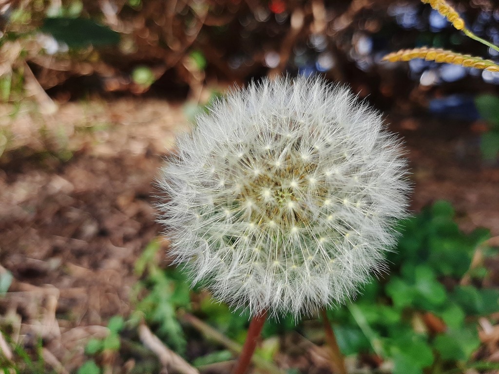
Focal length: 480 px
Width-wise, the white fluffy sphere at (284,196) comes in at 4.8 cm.
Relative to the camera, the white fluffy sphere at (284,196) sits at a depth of 9.0 cm.
